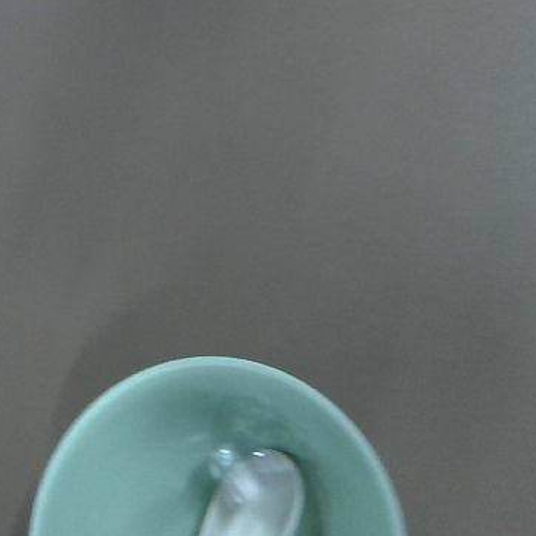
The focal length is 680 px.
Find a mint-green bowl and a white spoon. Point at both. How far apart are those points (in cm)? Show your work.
Mint-green bowl: at (128, 483), depth ≈ 28.7 cm
White spoon: at (252, 516), depth ≈ 28.4 cm
Gap across the image ≈ 5.3 cm
Depth gap = 28.7 − 28.4 = 0.3 cm
Straight-line distance = √(gap across the image² + depth gap²) = √(5.3² + 0.3²) = 5.3 cm
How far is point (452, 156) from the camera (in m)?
0.318
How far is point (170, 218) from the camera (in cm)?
33.5
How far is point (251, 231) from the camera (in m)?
0.326
